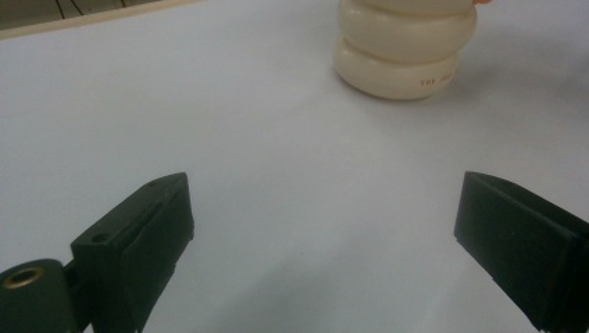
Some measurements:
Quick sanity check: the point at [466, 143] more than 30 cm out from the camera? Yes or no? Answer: no
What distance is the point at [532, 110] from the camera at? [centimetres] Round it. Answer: about 24 cm
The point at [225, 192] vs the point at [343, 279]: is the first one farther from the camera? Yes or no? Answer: yes
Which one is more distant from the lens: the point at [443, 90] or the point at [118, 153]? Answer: the point at [443, 90]
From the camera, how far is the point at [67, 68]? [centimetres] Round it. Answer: about 26 cm
